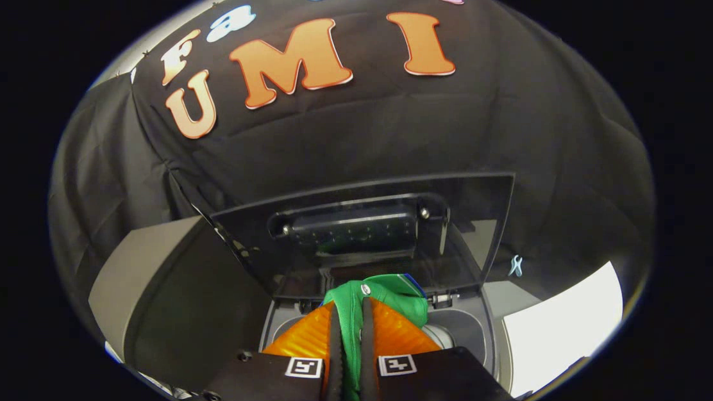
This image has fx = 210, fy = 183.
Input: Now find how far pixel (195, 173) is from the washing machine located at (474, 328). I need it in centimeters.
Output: Somewhere around 123.4 cm.
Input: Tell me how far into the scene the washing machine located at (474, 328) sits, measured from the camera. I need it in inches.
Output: It's roughly 9.0 in from the lens.
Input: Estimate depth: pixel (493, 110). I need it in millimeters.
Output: 545 mm, roughly.
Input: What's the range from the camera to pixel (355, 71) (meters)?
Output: Maybe 0.536 m.
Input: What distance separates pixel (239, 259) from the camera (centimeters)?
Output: About 29.0 cm.
